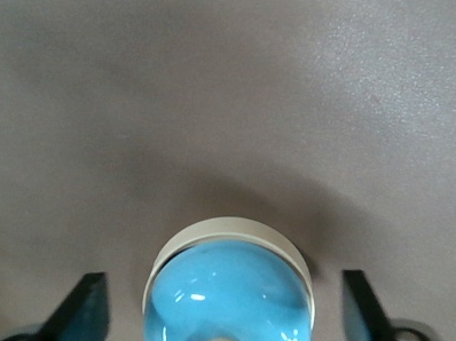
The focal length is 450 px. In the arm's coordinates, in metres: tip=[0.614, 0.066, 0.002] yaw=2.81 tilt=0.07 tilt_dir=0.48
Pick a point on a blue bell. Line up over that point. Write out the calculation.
Blue bell: pixel (227, 308)
Spot straight below the gripper: (224, 283)
Offset right in the picture: about 0.004 m
Offset up in the picture: about 0.007 m (measured in the arm's xy plane; from this camera angle, the point appears below the landing spot)
Picture right, in the arm's axes = (cos(yaw), sin(yaw)) = (cos(2.81), sin(2.81)) = (-0.946, 0.326)
Picture up, in the arm's axes = (-sin(yaw), cos(yaw)) = (-0.326, -0.946)
Move = offset right * picture right + offset up * picture up = 0.004 * (-0.946, 0.326) + 0.007 * (-0.326, -0.946) = (-0.006, -0.005) m
Goal = tip + move = (0.614, 0.066) + (-0.006, -0.005) = (0.608, 0.061) m
Distance to move = sqrt((-0.006)^2 + (-0.005)^2) = 0.008 m
Lined up already (within 0.02 m)? 0.008 < 0.02, so yes
